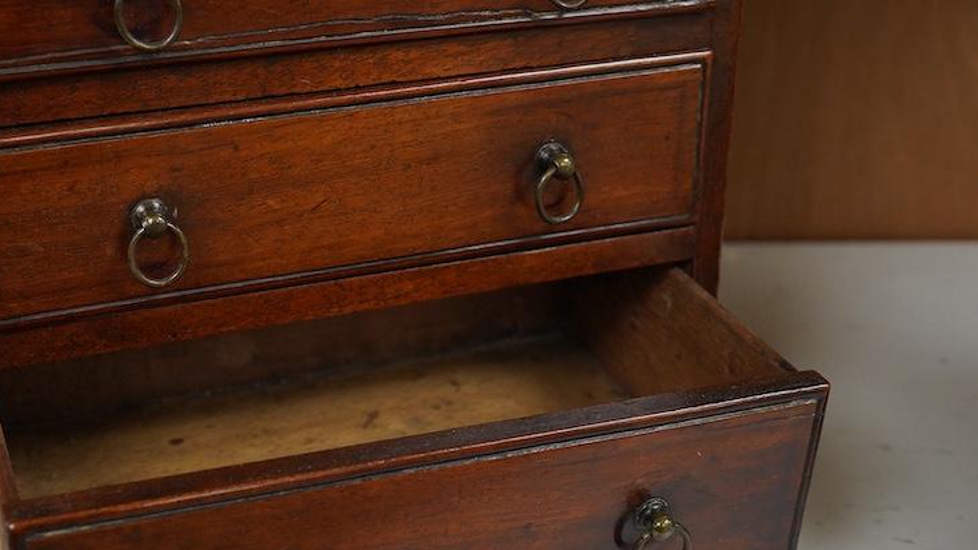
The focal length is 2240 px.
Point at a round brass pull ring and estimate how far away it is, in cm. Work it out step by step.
Pixel: (155, 228)
Edges: (148, 199), (163, 287)
Apparent size = √((163 − 148)² + (287 − 199)²) = 89 px
Real size ≈ 2.6 cm
Depth = focal length × real size / apparent size = 2240 × 2.6 / 89 = 65.4 cm
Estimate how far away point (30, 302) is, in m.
0.656
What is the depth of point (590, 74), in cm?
69.0
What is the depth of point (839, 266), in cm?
95.7
